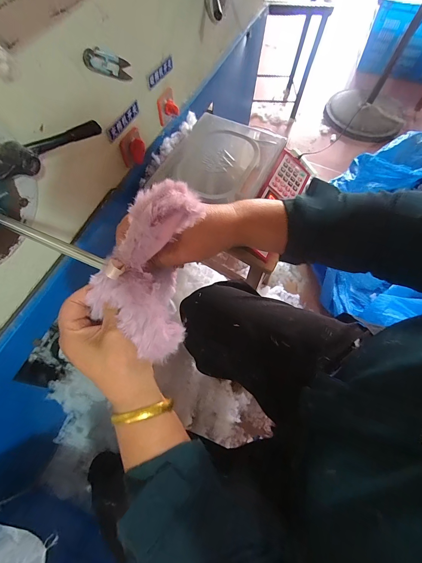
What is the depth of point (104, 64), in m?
0.435
